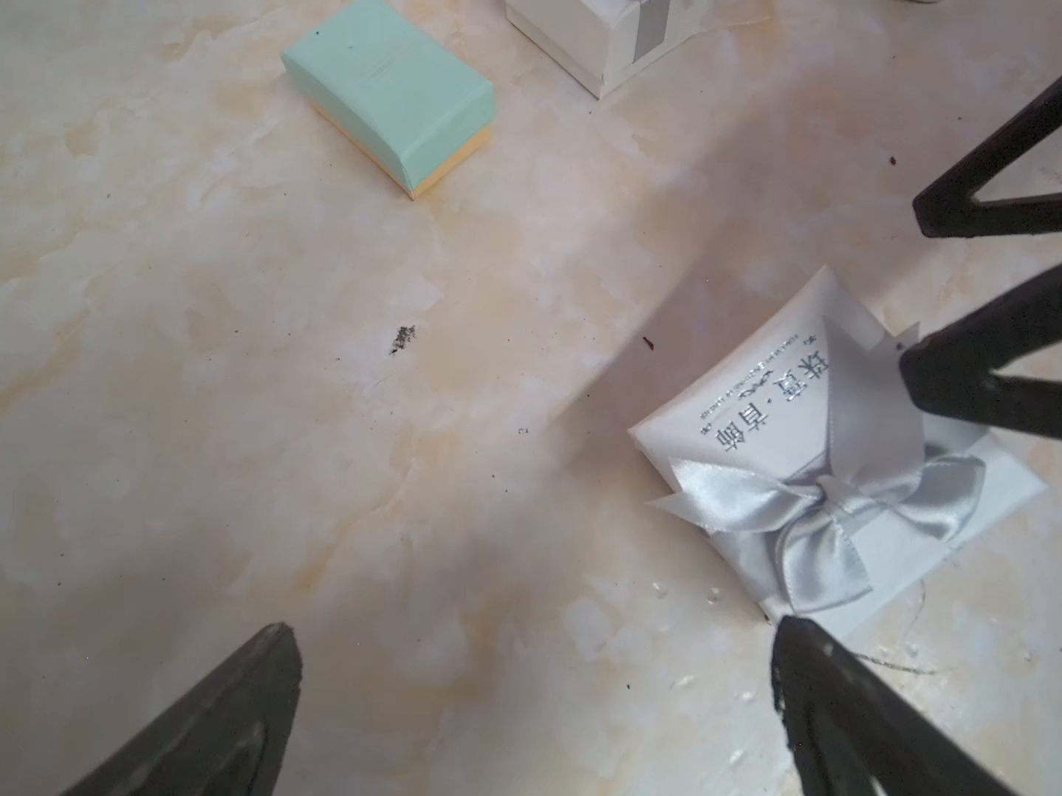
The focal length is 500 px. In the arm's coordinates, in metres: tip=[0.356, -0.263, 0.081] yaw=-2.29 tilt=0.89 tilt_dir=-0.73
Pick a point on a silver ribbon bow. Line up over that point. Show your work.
Silver ribbon bow: pixel (882, 475)
Going straight down, the gripper lands at: (530, 634)
Offset right in the image ~ 0.089 m
Offset up in the image ~ 0.035 m
Image right, in the arm's axes = (cos(yaw), sin(yaw)) = (cos(-2.29), sin(-2.29)) = (-0.659, -0.752)
Image up, in the arm's axes = (-sin(yaw), cos(yaw)) = (0.752, -0.659)
Move = offset right * image right + offset up * image up = 0.089 * (-0.659, -0.752) + 0.035 * (0.752, -0.659) = (-0.032, -0.090) m
Target = tip + move = (0.356, -0.263) + (-0.032, -0.090) = (0.324, -0.353) m
Length of the move = sqrt((-0.032)**2 + (-0.090)**2) = 0.096 m
Lined up before the move (within 0.02 m)? 0.096 >= 0.02, so no
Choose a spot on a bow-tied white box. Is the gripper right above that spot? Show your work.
Bow-tied white box: pixel (749, 423)
Going straight down, the gripper lands at: (530, 634)
Offset right in the image ~ 0.062 m
Offset up in the image ~ 0.051 m
Image right, in the arm's axes = (cos(yaw), sin(yaw)) = (cos(-2.29), sin(-2.29)) = (-0.659, -0.752)
Image up, in the arm's axes = (-sin(yaw), cos(yaw)) = (0.752, -0.659)
Move = offset right * image right + offset up * image up = 0.062 * (-0.659, -0.752) + 0.051 * (0.752, -0.659) = (-0.003, -0.080) m
Target = tip + move = (0.356, -0.263) + (-0.003, -0.080) = (0.353, -0.343) m
Length of the move = sqrt((-0.003)**2 + (-0.080)**2) = 0.080 m
Lined up (within 0.02 m)? 0.080 >= 0.02, so no
